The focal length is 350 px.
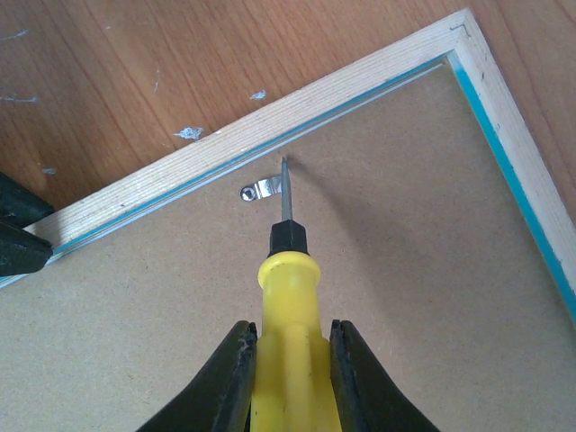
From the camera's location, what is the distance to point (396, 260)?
168mm

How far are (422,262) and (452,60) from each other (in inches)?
3.79

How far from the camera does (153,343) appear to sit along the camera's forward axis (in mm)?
165

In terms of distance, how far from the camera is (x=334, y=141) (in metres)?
0.166

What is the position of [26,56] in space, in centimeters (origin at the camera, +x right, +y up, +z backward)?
(-12.6, 7.6, -16.8)

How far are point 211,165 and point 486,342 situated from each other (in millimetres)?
156

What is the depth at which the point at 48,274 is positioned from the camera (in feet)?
0.531

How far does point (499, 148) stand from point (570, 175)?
0.043 metres

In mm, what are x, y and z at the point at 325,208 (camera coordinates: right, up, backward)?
(18, 3, -166)

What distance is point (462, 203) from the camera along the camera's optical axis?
0.556ft

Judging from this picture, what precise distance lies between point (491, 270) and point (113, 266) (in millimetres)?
181

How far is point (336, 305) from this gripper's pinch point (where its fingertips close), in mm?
75

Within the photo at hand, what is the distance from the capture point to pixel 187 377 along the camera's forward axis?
16.6 centimetres

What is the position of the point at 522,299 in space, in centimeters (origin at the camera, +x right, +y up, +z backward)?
(11.6, -4.2, -17.2)

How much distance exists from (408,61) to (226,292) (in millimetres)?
134

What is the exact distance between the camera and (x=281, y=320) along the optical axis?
92 millimetres

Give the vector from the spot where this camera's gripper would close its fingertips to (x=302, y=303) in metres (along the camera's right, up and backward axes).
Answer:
(0.003, 0.008, -0.001)

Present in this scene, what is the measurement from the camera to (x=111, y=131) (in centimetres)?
17.1

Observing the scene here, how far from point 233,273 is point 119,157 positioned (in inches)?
3.14

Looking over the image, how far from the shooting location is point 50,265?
0.531 feet

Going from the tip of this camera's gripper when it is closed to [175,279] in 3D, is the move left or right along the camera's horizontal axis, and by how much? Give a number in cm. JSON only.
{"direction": "left", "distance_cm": 5.4}

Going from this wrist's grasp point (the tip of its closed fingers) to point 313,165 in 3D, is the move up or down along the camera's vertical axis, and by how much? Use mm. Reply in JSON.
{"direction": "up", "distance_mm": 56}
